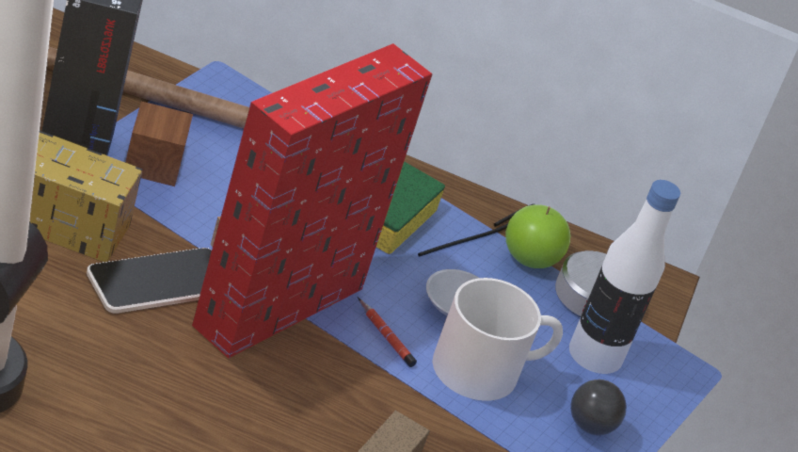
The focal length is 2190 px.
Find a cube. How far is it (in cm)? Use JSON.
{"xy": [158, 142], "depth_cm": 232.7}
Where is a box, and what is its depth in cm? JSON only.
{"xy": [82, 197], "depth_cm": 220.0}
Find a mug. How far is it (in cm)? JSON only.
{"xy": [482, 353], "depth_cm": 218.8}
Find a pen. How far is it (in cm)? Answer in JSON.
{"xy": [389, 334], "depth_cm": 225.4}
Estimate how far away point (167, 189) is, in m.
2.355
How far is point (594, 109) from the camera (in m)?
2.815
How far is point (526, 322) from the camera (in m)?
2.244
